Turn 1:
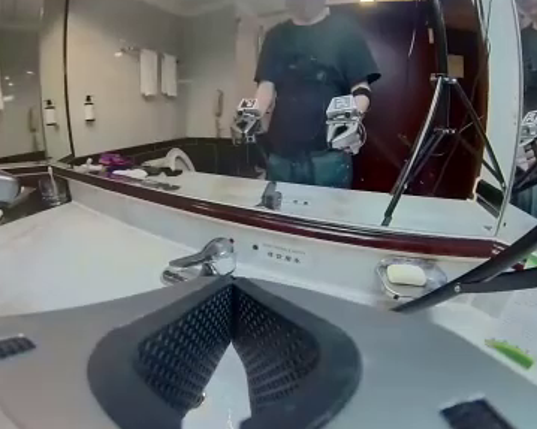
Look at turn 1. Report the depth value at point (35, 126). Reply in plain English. Point (35, 126) sits 81.8 cm from the camera.
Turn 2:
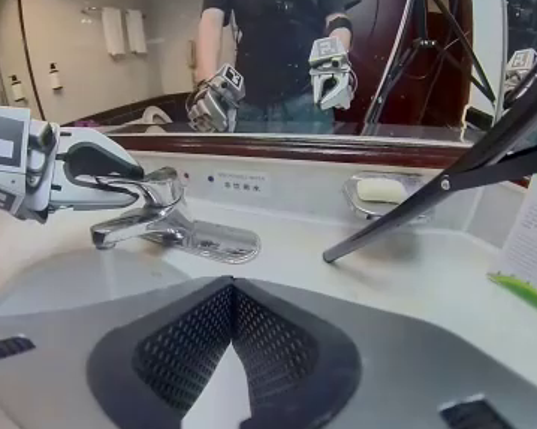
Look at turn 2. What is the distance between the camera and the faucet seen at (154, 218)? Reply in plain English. From the look of it, the faucet seen at (154, 218) is 27.9 cm from the camera.
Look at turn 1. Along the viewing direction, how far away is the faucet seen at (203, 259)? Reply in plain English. From where the picture was taken, the faucet seen at (203, 259) is about 33.9 cm away.
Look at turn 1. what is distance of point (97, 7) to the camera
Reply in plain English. In camera coordinates, point (97, 7) has a depth of 81.5 cm.
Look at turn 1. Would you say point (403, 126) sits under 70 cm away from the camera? No
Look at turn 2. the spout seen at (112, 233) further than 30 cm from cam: No
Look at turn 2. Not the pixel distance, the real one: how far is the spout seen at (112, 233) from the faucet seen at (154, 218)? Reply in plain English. The spout seen at (112, 233) and the faucet seen at (154, 218) are 6.4 cm apart.
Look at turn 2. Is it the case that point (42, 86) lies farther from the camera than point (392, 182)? Yes
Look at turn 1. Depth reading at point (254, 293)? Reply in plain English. The range from the camera to point (254, 293) is 10.3 cm.
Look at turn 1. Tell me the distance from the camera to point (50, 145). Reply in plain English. In camera coordinates, point (50, 145) has a depth of 93.8 cm.
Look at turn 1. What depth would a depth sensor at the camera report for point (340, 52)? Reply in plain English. Seen from the camera, point (340, 52) lies at a depth of 70.6 cm.
